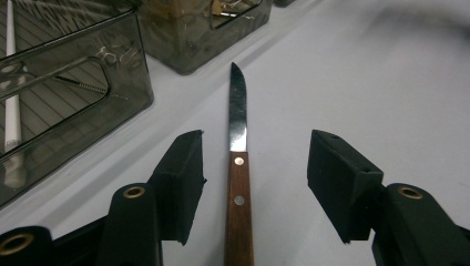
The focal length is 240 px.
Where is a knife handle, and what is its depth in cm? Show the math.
Location: (238, 233)
Edge pixels: (227, 208), (249, 208)
Apparent size = 249 - 227 = 22 px
True size ~ 1.3 cm
Depth = focal length * true size / apparent size = 240 * 1.3 / 22 = 14.2 cm
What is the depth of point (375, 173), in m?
0.067
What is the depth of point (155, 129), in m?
0.179
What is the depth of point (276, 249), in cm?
13.5
